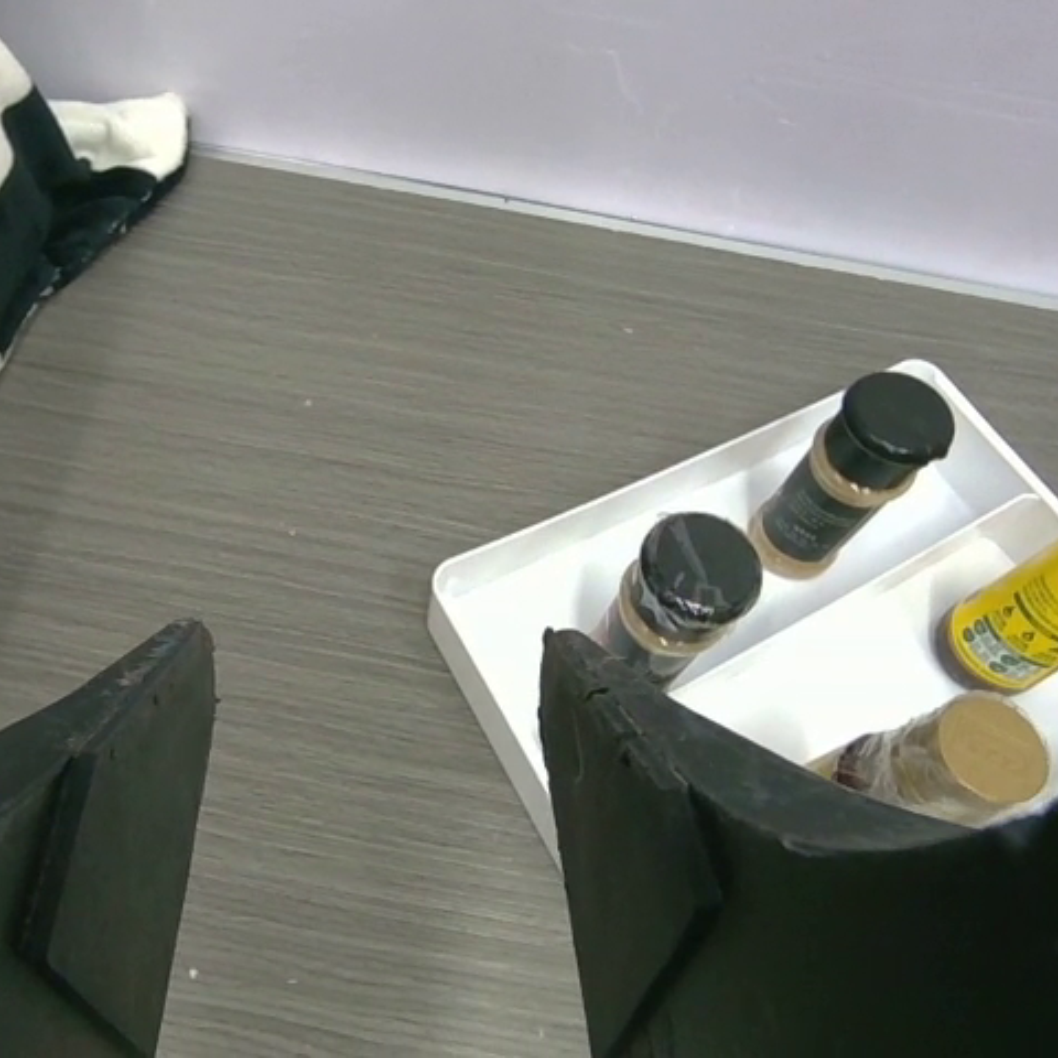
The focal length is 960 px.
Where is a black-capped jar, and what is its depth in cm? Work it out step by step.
Position in the image: (691, 578)
Edges: (635, 563), (728, 626)
Size in pixels = √((728 − 635)² + (626 − 563)²) = 112 px
Actual size ≈ 3.6 cm
Distance from the camera = focal length × actual size ÷ size in pixels = 960 × 3.6 ÷ 112 = 30.9 cm
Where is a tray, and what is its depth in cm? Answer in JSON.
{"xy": [977, 516], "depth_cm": 45.0}
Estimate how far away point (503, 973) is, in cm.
35.2
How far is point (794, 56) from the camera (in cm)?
45.9
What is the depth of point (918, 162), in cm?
49.4
